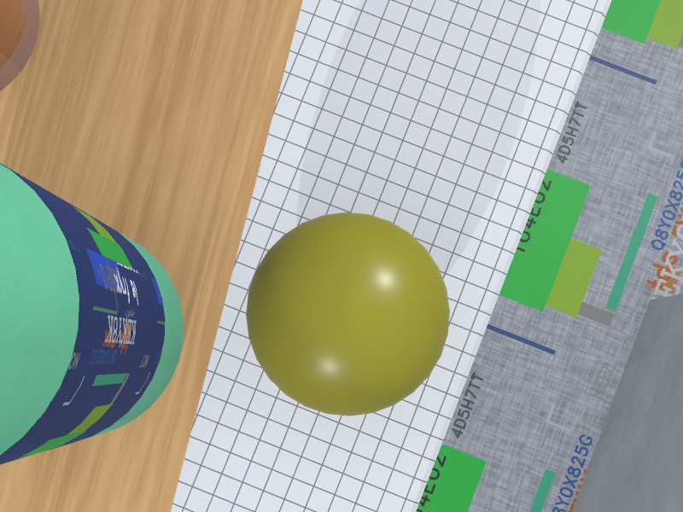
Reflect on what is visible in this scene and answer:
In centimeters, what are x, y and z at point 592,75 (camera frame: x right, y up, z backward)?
(31.3, 22.5, -130.0)

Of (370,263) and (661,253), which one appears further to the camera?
(661,253)

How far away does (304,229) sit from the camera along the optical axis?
0.332 meters

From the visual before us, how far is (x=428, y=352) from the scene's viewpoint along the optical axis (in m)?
0.325

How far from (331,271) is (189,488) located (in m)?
0.109

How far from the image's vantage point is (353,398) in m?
0.322

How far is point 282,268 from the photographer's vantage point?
323mm

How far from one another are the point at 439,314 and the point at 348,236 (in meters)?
0.038

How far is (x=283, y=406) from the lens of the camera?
1.228 ft

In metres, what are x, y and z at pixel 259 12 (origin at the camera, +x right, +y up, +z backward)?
(-0.030, 0.091, -0.389)

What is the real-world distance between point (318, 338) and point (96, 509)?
0.119 meters

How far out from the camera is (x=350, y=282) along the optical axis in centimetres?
31.3

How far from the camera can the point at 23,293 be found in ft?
0.624

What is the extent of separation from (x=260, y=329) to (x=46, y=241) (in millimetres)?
122

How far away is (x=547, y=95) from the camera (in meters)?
0.386

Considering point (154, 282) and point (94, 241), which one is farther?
point (154, 282)

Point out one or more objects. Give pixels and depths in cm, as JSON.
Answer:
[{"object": "ball", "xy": [347, 314], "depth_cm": 31.1}]

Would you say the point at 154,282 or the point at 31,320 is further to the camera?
the point at 154,282
